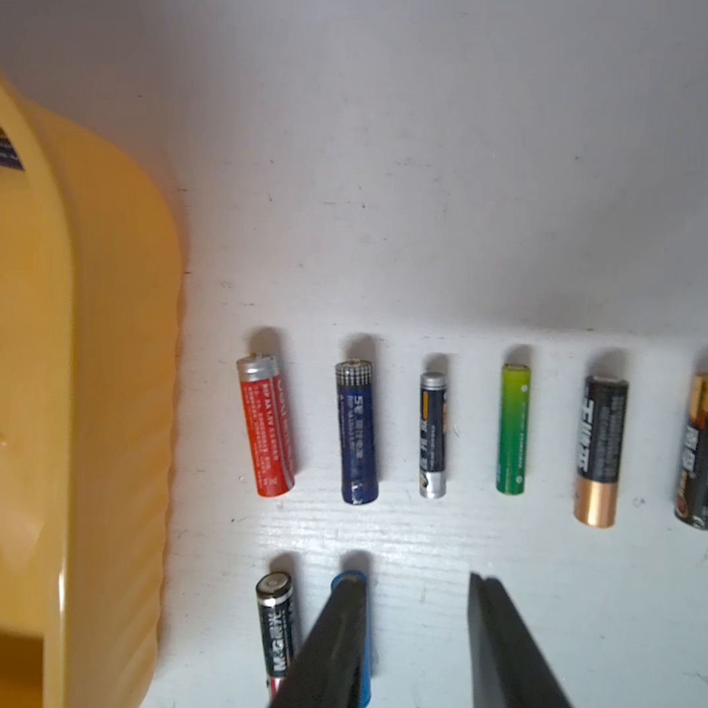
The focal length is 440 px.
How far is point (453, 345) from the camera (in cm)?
15.8
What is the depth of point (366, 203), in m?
0.153
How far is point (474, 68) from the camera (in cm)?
14.5
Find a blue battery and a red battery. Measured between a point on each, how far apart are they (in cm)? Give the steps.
Blue battery: at (360, 488), depth ≈ 15.6 cm
Red battery: at (260, 370), depth ≈ 15.2 cm
Gap across the image ≈ 5.2 cm
Depth gap = 15.6 − 15.2 = 0.4 cm
Distance = √(gap across the image² + depth gap²) = √(5.2² + 0.4²) = 5.2 cm
